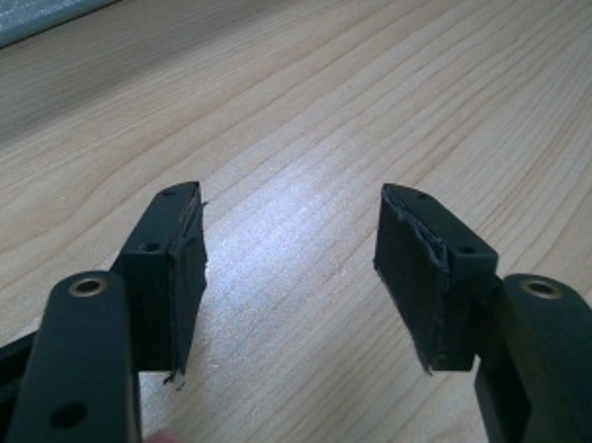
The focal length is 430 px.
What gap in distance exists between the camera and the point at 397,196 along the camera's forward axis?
0.099 meters

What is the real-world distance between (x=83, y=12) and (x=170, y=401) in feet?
0.532

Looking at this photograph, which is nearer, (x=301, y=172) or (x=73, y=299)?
(x=73, y=299)

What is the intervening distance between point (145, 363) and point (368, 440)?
67mm

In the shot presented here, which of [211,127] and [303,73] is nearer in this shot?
[211,127]

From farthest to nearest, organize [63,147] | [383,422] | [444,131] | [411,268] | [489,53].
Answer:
[489,53]
[444,131]
[63,147]
[383,422]
[411,268]

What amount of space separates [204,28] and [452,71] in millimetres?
114

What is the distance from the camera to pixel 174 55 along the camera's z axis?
0.565 feet

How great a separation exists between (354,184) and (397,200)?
59 millimetres

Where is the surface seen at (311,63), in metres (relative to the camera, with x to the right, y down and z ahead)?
(0.006, -0.068, 0.185)

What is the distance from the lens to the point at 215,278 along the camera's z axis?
128 mm

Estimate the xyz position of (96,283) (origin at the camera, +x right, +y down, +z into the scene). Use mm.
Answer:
(-35, 11, 72)

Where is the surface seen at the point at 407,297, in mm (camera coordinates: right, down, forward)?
(24, 16, 93)

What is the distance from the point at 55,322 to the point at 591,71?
0.255 meters

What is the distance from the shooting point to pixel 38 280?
117mm

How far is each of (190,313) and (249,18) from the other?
153 millimetres

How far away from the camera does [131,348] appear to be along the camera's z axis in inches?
2.43

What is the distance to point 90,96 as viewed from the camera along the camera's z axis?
15.4 centimetres

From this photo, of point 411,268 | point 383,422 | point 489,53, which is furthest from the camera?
point 489,53

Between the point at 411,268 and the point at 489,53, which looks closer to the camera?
the point at 411,268

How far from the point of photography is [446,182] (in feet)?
0.540

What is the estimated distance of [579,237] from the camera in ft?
0.535

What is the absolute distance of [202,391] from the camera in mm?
111
